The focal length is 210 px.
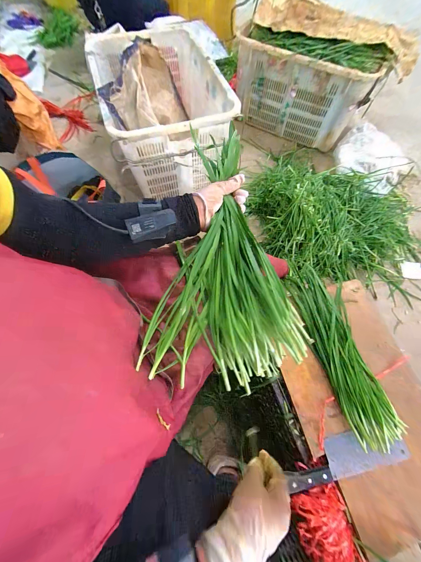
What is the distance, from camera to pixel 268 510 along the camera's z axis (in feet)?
0.85

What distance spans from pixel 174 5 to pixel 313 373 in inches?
74.57

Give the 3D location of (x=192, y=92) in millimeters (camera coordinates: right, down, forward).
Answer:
(-84, -890, 983)

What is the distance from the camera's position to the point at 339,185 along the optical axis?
3.014ft

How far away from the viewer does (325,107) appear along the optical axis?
949mm

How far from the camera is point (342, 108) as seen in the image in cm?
92.6

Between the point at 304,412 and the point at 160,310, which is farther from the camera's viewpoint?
the point at 304,412

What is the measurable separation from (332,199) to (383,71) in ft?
1.74

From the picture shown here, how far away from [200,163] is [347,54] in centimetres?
73.8

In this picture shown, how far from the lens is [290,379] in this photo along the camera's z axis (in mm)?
479

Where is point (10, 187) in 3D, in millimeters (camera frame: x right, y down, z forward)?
(-189, -88, 196)

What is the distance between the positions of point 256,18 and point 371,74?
1.795 feet

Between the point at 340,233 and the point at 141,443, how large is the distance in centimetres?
91.0

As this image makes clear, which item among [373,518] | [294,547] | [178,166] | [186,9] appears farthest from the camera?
[186,9]

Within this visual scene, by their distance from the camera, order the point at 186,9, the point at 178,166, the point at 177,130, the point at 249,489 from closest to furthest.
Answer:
the point at 249,489, the point at 177,130, the point at 178,166, the point at 186,9

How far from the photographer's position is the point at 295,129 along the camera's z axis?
3.522 ft

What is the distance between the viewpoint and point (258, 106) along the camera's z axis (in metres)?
1.05

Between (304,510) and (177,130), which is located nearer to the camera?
(304,510)

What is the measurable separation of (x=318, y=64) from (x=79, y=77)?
4.391ft

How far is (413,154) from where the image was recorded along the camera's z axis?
1123mm

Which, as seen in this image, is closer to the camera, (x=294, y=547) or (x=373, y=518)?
(x=373, y=518)

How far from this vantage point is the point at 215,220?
0.36 meters

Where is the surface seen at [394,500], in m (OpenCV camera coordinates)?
(0.362, 0.432, 0.409)
